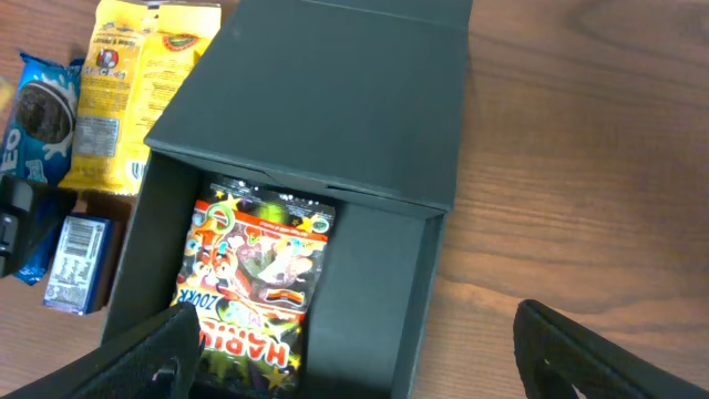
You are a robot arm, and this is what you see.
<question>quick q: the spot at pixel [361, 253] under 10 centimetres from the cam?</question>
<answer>No.</answer>
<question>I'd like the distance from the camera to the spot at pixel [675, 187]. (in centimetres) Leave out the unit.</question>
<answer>28.7</answer>
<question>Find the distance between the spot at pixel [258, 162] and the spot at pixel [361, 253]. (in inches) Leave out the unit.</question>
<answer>4.7</answer>
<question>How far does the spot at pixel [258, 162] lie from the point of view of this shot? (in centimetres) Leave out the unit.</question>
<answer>22.1</answer>
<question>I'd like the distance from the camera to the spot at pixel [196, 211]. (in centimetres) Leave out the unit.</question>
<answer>29.1</answer>
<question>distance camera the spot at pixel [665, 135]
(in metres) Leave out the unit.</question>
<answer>0.292</answer>
